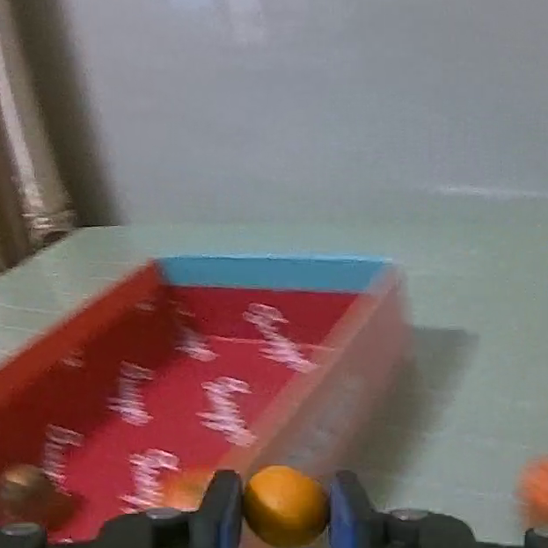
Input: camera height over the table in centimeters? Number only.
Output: 18.7
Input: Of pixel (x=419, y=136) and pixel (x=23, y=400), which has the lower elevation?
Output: pixel (x=23, y=400)
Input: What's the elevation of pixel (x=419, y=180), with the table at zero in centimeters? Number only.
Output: 3.0
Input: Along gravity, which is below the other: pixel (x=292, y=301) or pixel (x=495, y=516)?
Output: pixel (x=495, y=516)
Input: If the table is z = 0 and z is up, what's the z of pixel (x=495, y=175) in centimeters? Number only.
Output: 3.6
